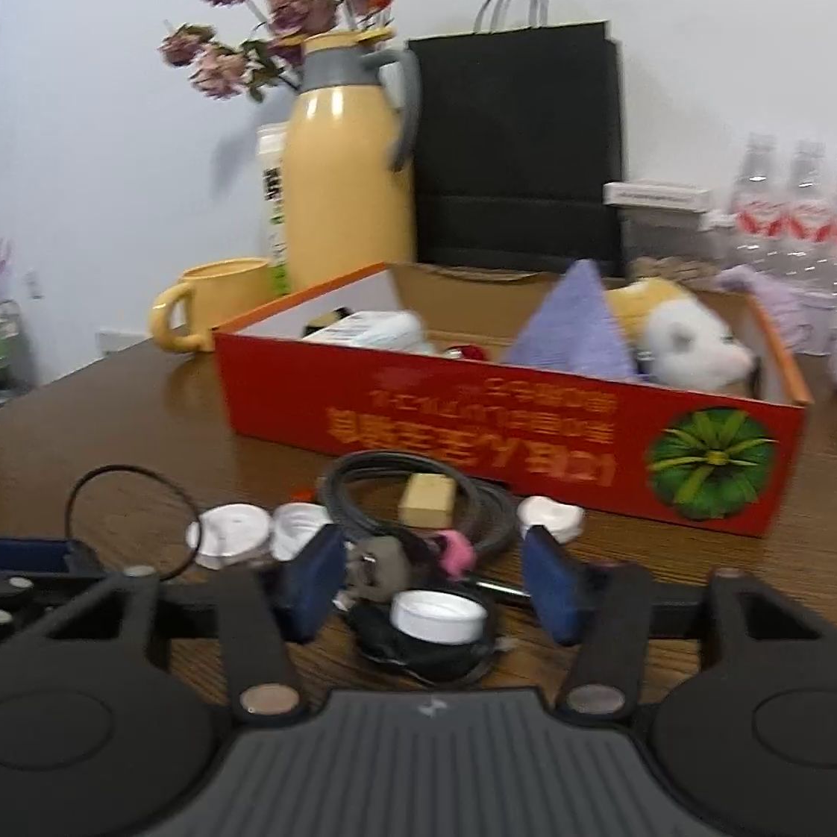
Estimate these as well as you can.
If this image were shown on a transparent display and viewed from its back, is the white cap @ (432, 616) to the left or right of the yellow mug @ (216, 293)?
Left
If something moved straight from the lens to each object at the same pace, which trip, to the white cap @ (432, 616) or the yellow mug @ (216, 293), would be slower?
The yellow mug
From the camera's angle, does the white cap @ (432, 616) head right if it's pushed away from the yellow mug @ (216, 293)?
Yes
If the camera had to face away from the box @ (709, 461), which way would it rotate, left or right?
Left
